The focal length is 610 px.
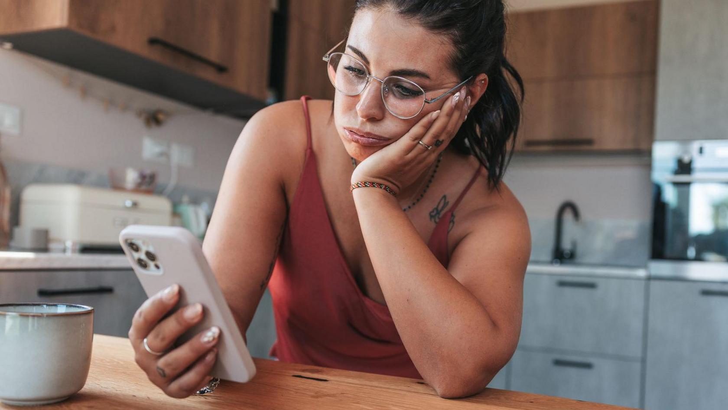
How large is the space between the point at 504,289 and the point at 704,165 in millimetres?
2693

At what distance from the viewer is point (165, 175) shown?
9.84 ft

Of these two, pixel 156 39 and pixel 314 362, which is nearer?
pixel 314 362

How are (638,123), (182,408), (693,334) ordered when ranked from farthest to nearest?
(638,123) > (693,334) > (182,408)

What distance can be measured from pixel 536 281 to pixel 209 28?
2.03m

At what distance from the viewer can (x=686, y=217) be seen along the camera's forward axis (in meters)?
3.17

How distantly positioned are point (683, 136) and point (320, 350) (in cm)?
267

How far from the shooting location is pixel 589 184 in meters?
3.91

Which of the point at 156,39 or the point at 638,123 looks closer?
the point at 156,39

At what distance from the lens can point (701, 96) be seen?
314 centimetres

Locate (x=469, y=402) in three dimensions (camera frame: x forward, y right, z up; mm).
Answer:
(698, 119, -224)

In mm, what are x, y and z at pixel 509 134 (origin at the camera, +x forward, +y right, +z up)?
(1237, 294, 141)

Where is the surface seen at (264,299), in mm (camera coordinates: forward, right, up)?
(2994, -483, -460)

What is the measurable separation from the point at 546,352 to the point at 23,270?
8.03 feet

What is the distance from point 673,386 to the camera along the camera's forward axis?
2904 mm

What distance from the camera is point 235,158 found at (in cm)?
107

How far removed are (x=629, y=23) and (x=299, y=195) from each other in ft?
10.2

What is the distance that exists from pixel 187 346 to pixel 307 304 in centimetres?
61

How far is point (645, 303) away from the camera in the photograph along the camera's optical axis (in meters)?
3.03

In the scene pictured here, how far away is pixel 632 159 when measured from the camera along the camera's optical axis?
12.3 ft

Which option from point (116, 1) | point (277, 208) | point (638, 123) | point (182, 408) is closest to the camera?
point (182, 408)

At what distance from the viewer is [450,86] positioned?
1.02 metres

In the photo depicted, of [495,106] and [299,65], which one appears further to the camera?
[299,65]
